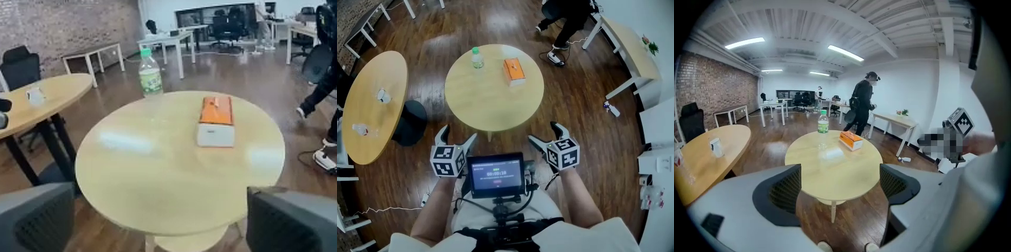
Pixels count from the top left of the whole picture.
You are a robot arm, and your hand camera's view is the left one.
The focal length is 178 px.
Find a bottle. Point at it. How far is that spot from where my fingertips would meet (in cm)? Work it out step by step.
Where the fingertips would meet: pixel (146, 185), depth ≈ 10.7 cm
Bottle: pixel (150, 75), depth ≈ 50.0 cm
Ahead = object depth − fingertip depth = 50.0 − 10.7 = 39.3 cm
Right of the fingertips ≈ -1.3 cm
Down from the fingertips ≈ -12.6 cm
Straight-line distance = √(ahead² + right² + down²) = √(39.3² + (-1.3)² + (-12.6)²) = 41.3 cm
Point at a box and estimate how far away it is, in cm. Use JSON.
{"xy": [216, 120], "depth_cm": 40.5}
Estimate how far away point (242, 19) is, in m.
4.392
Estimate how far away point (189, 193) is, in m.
0.322
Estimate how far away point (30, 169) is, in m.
1.195
